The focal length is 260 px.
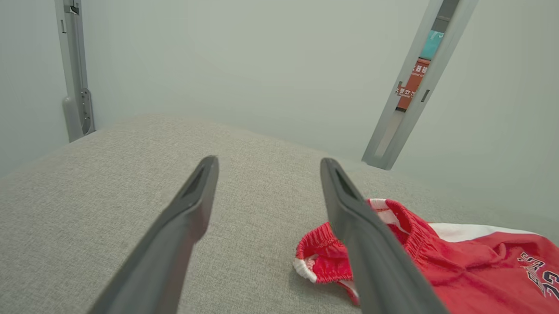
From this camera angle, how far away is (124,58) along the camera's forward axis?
757 millimetres

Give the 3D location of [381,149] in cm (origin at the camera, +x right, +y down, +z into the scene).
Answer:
(31.4, -2.3, 80.2)

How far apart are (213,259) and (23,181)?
0.252 m

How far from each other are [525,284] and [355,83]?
0.562m

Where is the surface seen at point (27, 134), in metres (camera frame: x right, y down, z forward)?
(-0.663, -0.058, 0.599)

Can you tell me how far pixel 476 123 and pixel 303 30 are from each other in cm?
53.8

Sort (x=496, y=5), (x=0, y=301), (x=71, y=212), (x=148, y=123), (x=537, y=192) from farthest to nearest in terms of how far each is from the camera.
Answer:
(x=537, y=192), (x=496, y=5), (x=148, y=123), (x=71, y=212), (x=0, y=301)

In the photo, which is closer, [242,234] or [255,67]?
[242,234]

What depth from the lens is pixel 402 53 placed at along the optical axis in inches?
26.37

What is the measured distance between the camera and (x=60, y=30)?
24.13 inches

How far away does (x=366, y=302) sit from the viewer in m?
0.066

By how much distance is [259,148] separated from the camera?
451mm

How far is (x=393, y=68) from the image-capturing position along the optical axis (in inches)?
27.12

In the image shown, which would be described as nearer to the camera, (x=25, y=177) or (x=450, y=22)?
(x=25, y=177)

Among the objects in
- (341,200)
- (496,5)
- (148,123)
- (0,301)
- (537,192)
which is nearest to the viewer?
(341,200)

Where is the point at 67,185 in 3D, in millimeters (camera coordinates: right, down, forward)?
(-249, 34, 275)

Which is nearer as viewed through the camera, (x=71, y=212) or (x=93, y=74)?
(x=71, y=212)

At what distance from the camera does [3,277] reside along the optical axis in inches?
7.15

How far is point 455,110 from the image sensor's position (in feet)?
2.326

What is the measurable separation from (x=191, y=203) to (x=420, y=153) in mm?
829

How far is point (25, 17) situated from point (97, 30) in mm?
218

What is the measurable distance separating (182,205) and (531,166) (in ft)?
3.331

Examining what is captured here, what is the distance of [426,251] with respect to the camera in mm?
249
